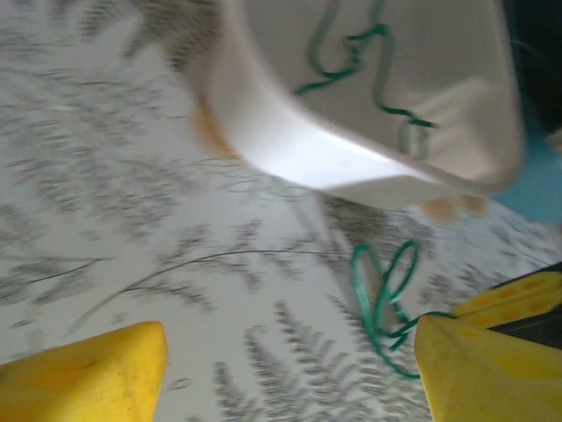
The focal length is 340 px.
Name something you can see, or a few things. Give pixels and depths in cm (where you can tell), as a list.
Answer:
- green cable (383, 291)
- thin green strand (351, 61)
- white tray (290, 149): 13.7 cm

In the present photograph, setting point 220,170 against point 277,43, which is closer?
point 220,170

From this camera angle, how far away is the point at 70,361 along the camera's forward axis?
7.2cm

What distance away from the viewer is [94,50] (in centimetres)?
15.5

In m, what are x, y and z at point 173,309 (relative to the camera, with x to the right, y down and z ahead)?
(-0.045, 0.039, 0.138)

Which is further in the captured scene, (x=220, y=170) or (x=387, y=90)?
(x=387, y=90)

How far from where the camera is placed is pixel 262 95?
0.113m

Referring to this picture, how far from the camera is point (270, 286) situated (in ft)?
0.525

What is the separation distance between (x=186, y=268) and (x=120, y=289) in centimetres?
2.6

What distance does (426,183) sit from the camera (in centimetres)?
14.6

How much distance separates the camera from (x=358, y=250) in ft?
0.621

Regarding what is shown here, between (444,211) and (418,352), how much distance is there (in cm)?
16.4

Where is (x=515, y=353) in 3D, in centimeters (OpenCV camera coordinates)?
(4.8, 3.0, 7.0)

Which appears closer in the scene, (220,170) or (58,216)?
(58,216)

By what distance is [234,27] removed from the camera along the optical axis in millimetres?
111

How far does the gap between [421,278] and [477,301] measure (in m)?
0.037

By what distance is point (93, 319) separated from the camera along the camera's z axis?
12.5 centimetres

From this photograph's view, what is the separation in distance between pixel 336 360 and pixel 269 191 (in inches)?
3.49
